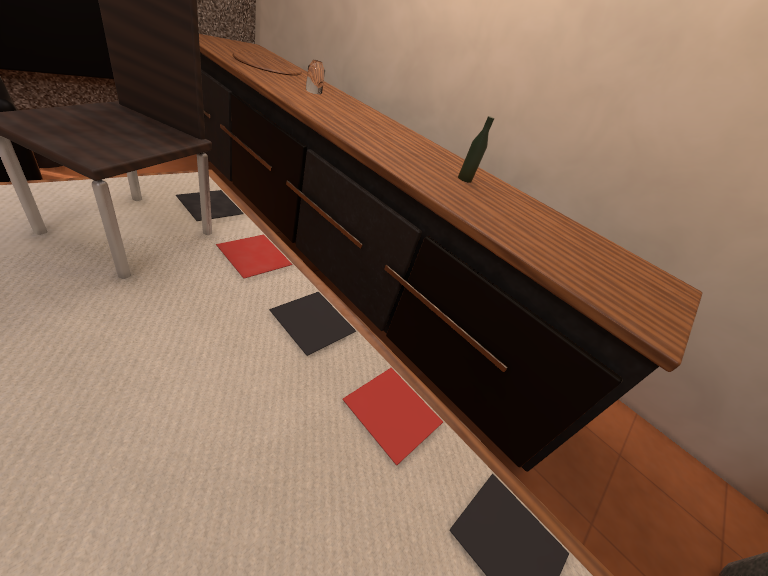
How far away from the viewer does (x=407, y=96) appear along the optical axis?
2611 mm

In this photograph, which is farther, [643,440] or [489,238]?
[643,440]

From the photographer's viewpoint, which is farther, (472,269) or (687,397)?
(687,397)

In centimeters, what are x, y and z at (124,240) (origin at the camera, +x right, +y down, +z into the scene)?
(-73.6, -13.5, 96.5)

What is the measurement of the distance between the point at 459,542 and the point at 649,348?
0.833 m

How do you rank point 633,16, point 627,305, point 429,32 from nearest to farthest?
point 627,305 → point 633,16 → point 429,32

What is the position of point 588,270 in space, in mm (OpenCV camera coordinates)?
(779, -67, 1297)

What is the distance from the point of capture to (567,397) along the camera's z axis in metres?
1.233

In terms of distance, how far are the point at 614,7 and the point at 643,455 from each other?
2319 millimetres

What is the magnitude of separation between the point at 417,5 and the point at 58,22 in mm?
2818

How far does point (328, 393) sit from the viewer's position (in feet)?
2.523

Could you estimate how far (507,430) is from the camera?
4.830 ft

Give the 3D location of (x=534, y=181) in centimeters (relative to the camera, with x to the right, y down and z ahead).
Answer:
(94.7, -67.0, 214.2)

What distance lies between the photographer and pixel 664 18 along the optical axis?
1544 mm

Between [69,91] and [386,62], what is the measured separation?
2.860 metres

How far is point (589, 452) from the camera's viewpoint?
70.98 inches

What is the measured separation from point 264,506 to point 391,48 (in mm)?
2984

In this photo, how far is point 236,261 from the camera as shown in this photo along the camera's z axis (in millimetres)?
1013

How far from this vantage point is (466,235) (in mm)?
1419

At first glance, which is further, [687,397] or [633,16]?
[687,397]

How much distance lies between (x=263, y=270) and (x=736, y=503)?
2645 millimetres

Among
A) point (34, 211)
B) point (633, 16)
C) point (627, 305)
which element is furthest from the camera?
point (633, 16)

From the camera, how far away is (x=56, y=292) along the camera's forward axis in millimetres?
782
